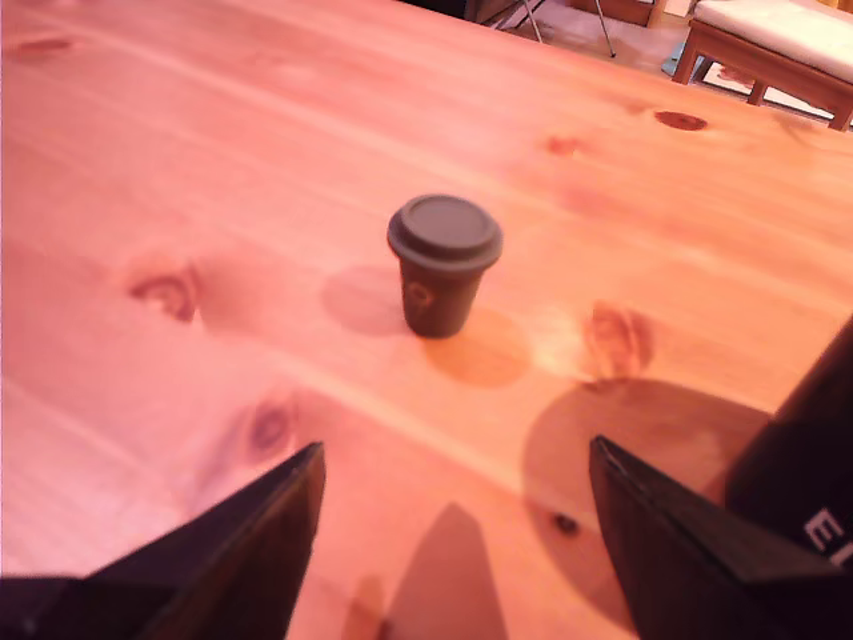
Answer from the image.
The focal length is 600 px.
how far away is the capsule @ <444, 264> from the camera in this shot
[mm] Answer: 180 millimetres
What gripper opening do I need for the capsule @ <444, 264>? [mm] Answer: 33 millimetres
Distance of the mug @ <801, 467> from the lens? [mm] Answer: 141 millimetres
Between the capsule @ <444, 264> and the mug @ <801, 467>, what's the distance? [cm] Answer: 10 centimetres
